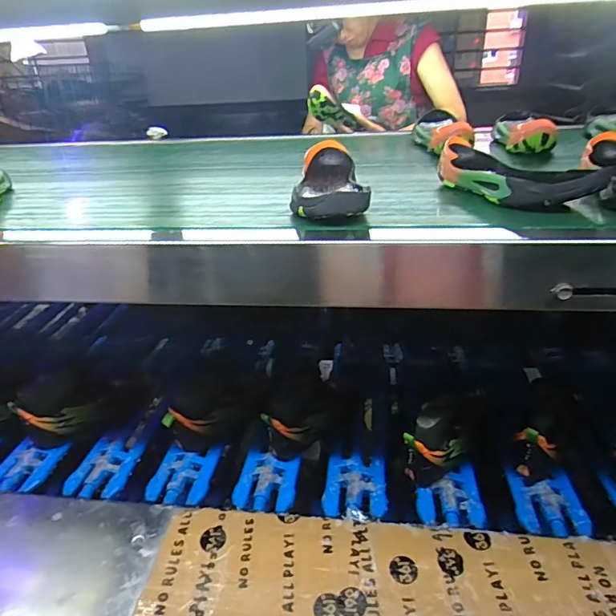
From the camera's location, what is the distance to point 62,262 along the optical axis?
3.089 feet

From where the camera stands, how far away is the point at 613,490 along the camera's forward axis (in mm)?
693

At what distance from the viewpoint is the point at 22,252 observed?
2.960 feet

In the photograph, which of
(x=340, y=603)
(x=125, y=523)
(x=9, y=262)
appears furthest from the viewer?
(x=9, y=262)

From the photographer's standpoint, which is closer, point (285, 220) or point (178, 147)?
point (285, 220)

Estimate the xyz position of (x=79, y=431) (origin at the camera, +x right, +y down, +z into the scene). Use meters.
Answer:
(-0.409, 0.221, 0.821)

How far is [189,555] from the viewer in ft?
1.92

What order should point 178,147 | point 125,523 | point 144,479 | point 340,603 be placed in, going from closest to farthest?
point 340,603, point 125,523, point 144,479, point 178,147

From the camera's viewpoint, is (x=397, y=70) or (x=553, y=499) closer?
(x=553, y=499)

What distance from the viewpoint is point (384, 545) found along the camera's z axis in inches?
22.97

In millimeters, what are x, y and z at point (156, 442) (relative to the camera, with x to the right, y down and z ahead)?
(-269, 239, 814)

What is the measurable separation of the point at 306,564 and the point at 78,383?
527 mm

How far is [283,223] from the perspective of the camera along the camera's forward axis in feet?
1.80

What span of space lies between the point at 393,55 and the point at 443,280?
0.79 meters

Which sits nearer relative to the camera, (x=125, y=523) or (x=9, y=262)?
(x=125, y=523)

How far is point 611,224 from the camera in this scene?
54.9 cm

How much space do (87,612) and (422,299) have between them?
75.1 centimetres

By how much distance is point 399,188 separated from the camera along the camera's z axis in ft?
2.21

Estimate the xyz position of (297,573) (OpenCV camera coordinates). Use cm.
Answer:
(-1.2, 32.3, 55.8)

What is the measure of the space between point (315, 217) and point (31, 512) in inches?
23.08

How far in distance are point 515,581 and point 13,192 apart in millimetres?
948

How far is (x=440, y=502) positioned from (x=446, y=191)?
18.15 inches

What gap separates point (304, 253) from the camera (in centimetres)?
101.0
